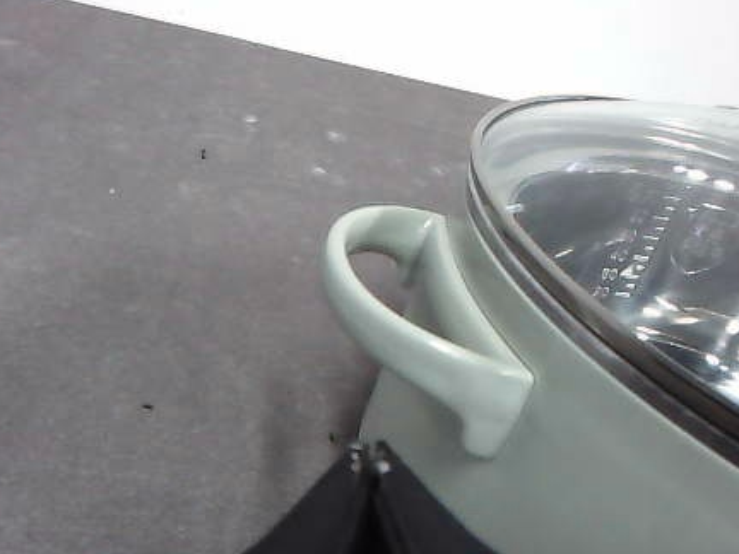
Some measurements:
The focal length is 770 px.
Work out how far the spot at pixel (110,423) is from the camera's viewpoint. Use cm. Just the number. 28.7
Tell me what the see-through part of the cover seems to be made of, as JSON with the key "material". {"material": "glass"}
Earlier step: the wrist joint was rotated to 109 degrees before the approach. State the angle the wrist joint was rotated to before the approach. The wrist joint was rotated to 109 degrees.
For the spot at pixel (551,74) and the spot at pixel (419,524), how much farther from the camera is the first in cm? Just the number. 70.7
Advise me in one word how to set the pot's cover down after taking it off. Gently
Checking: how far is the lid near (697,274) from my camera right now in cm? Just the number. 31.9
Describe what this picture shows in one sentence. A pale green pot with a looped side handle and a clear, metal-rimmed lid sits on a speckled grey surface, with the dark tip of a gripper at the bottom edge.
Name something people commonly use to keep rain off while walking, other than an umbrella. A raincoat
